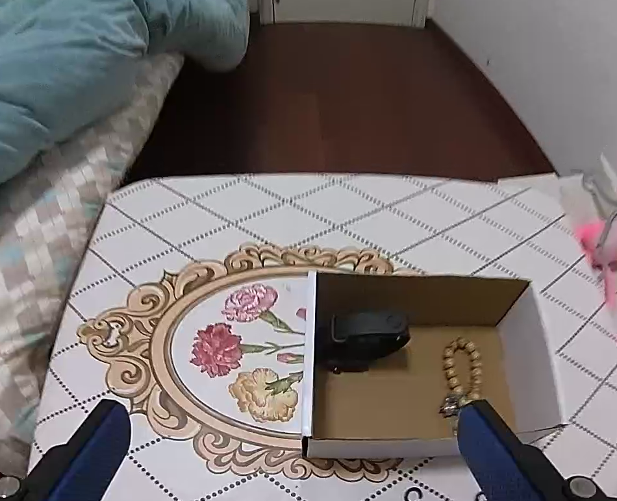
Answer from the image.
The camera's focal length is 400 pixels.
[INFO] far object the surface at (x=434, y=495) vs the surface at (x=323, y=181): The surface at (x=323, y=181).
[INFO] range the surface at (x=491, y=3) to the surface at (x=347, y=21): 0.956 m.
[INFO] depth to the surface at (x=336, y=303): 0.305 m.
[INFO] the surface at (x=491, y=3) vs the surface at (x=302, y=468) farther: The surface at (x=491, y=3).
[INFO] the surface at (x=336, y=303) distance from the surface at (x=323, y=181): 0.190 m.
